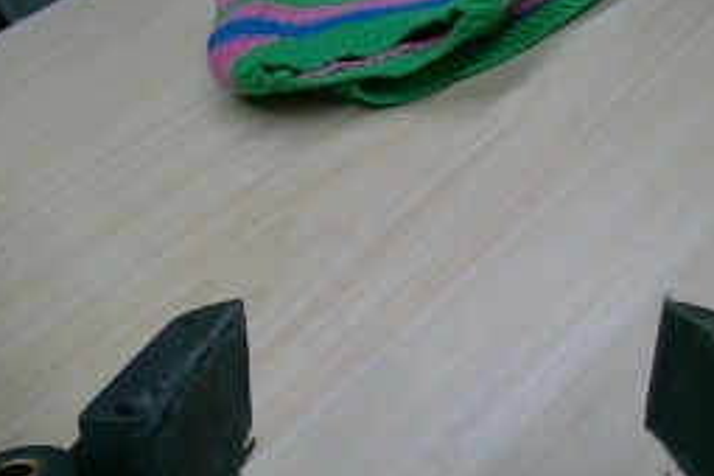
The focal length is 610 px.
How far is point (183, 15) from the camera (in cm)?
37.0
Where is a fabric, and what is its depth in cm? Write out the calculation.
Location: (371, 35)
Opposite edges: (211, 36), (544, 36)
Size in the image = 544 - 211 = 333 px
True size ≈ 15.6 cm
Distance from the camera = focal length · true size / size in the image = 610 · 15.6 / 333 = 28.6 cm
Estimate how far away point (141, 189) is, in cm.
26.7
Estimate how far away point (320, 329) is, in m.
0.197
